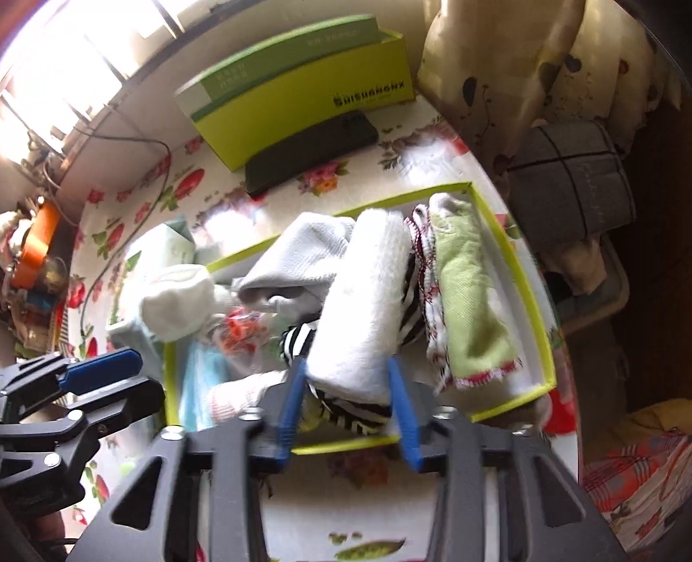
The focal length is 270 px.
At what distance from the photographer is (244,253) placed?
21.0 centimetres

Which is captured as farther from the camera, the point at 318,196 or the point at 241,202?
the point at 241,202

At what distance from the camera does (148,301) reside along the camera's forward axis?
158 mm

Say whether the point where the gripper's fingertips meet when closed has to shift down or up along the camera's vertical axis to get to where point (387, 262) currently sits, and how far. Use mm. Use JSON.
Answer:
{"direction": "up", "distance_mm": 53}

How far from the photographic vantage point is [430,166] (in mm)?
228

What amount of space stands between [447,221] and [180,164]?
50.9cm

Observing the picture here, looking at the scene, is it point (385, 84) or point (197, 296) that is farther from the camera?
point (385, 84)

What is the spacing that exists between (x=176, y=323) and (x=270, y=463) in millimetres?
158

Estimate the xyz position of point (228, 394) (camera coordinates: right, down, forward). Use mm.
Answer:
(-78, 67, 155)

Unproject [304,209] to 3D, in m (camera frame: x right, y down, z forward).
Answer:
(-0.040, -0.083, 0.250)

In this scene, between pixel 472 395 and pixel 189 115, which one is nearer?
pixel 472 395

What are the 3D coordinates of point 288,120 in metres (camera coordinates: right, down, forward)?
(-0.071, -0.217, 0.276)

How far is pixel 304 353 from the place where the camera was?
5.63 inches

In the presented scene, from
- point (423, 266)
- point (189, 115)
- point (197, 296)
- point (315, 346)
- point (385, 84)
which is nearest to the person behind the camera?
point (315, 346)

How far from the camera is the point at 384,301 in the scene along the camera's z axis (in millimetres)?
131

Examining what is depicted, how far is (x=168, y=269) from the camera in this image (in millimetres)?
171

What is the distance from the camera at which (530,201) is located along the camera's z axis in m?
0.359

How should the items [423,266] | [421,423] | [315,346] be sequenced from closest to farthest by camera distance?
[421,423], [315,346], [423,266]

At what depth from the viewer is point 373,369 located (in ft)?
0.392

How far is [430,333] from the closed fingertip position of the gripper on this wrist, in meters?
0.050

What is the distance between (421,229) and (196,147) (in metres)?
0.489

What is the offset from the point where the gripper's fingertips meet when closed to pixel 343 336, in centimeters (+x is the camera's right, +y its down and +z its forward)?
(-0.2, -1.7, -0.6)

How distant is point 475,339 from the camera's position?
12.3cm

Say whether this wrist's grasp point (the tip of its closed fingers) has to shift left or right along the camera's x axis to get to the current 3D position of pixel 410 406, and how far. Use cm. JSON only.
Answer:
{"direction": "right", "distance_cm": 2.1}

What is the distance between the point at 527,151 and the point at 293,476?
0.573 m

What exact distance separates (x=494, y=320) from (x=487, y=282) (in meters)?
0.020

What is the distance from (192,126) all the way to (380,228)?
19.36 inches
